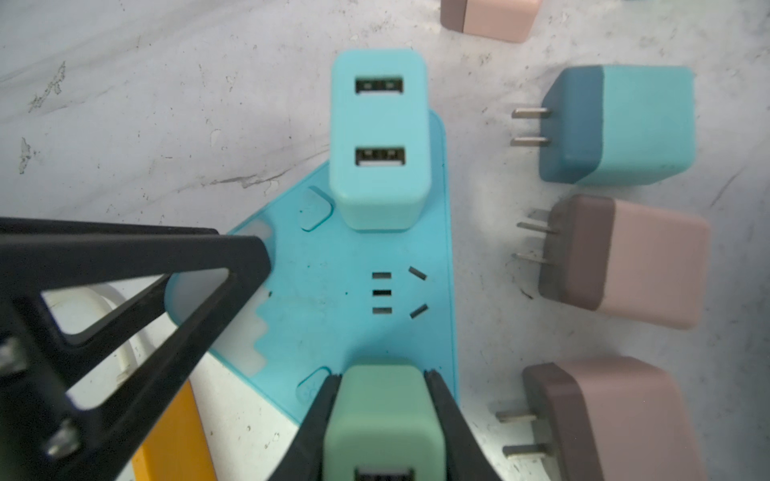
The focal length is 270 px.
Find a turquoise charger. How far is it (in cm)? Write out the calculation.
Pixel: (379, 137)
Endpoints: (330, 140), (430, 139)
Size in pixels = sqrt((430 - 330)^2 + (140 - 139)^2) = 100 px
Real size: about 2.5 cm
Distance from the camera = focal length * real size / size in pixels = 270 * 2.5 / 100 = 6.8 cm
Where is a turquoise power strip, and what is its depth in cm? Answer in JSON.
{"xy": [333, 300], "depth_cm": 10.5}
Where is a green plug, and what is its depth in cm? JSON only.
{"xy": [383, 416], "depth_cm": 6.2}
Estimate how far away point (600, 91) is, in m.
0.107
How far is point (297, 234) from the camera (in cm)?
10.9
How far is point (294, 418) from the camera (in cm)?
10.0
